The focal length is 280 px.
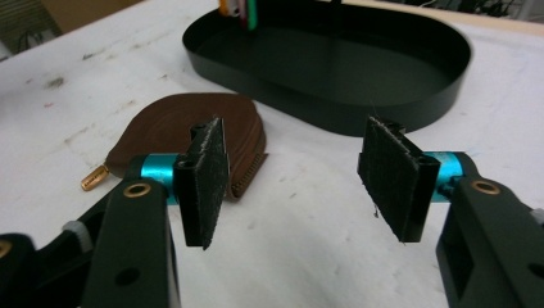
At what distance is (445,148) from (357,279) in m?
0.111

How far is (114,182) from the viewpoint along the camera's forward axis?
21.3cm

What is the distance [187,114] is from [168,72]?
140mm

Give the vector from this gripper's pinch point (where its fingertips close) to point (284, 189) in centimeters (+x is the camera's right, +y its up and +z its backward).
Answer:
(0.0, -1.5, -7.2)

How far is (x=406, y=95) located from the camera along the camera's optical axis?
225 mm

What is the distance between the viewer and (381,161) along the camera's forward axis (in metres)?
0.097

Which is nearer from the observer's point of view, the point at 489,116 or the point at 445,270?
the point at 445,270

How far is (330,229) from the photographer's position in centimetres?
16.0

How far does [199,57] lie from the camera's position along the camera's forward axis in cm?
27.6

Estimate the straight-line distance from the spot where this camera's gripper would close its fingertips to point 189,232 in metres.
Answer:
0.047

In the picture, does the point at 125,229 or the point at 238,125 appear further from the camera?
the point at 238,125

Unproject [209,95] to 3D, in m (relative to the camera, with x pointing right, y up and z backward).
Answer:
(-0.050, 0.048, -0.226)

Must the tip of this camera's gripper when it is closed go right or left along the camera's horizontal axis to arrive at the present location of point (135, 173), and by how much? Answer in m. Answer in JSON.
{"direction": "left", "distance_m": 0.049}

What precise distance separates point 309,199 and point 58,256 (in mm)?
134

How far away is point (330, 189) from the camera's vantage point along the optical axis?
0.587ft

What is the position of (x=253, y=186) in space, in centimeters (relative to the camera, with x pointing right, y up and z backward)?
(-1.2, -2.2, -19.0)

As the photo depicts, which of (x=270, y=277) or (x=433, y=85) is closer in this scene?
(x=270, y=277)

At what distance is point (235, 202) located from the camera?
0.603 feet

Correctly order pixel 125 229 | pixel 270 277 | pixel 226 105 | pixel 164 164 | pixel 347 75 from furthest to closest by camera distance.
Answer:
pixel 347 75
pixel 226 105
pixel 270 277
pixel 164 164
pixel 125 229

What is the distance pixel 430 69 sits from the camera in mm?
244

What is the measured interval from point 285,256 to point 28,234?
18.2cm

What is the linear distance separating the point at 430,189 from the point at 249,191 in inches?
4.97

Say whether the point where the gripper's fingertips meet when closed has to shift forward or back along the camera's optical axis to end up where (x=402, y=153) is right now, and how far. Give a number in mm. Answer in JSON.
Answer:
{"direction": "back", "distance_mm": 29}

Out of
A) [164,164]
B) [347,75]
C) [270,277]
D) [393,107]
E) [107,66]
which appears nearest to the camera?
[164,164]

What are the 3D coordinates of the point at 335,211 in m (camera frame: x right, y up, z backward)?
(0.039, -0.034, -0.168)

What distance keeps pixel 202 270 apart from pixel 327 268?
7.0cm

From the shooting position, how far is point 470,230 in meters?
0.065
